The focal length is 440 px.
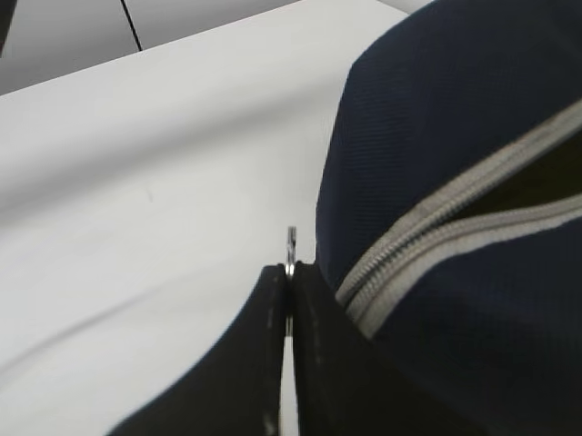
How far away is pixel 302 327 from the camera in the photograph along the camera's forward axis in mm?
88

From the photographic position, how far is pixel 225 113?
50.9cm

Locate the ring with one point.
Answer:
(291, 241)

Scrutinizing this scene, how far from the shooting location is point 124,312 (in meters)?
0.32

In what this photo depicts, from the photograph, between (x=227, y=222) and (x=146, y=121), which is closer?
(x=227, y=222)

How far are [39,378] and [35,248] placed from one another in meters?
0.13

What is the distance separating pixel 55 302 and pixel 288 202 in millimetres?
197

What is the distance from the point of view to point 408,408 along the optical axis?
0.199 ft

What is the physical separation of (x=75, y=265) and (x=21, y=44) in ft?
1.42

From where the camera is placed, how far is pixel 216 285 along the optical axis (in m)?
0.33

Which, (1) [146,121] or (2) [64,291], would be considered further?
(1) [146,121]

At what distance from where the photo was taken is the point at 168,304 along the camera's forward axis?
1.059 feet

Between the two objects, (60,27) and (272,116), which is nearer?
(272,116)

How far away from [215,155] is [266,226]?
122 millimetres

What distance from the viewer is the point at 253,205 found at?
15.31 inches

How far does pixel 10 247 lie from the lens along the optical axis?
38.9 cm

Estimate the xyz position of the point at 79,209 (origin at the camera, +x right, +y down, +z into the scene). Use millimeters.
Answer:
(-198, 7, 417)

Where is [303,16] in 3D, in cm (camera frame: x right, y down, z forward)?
(1.6, -28.4, 68.8)
